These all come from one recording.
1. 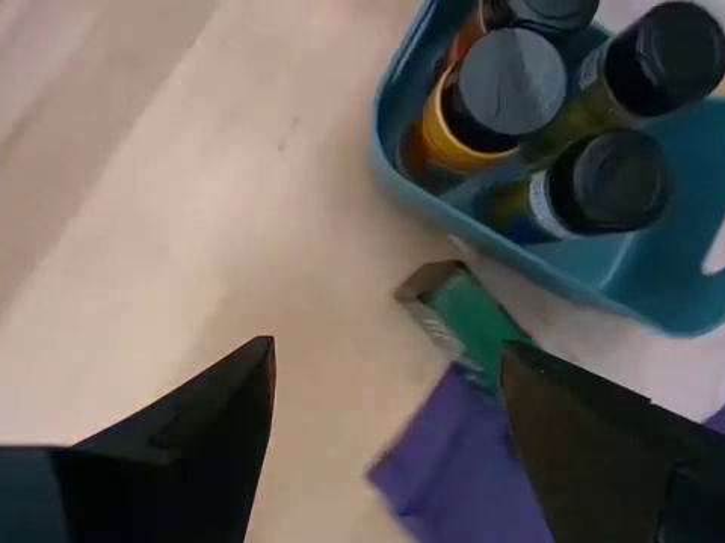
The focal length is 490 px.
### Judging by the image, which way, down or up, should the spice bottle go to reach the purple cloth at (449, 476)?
down

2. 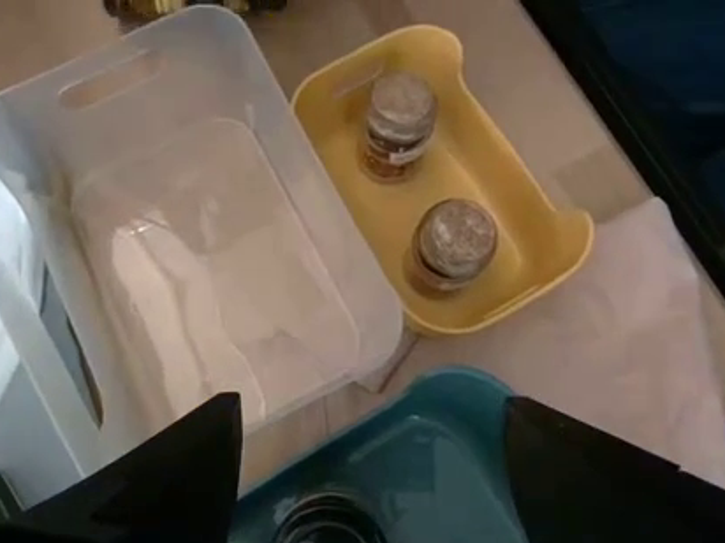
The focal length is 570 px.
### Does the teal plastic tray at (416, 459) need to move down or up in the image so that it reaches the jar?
up

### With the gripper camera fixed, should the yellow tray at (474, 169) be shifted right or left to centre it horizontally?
left

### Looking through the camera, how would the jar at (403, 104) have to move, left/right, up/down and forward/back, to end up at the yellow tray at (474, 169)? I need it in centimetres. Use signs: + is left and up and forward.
-5.0, -1.9, +5.0

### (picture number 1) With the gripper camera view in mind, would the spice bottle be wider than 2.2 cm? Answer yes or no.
Yes

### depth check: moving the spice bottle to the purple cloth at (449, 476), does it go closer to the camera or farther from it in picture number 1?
farther

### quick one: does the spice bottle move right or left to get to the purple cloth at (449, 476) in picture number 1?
left

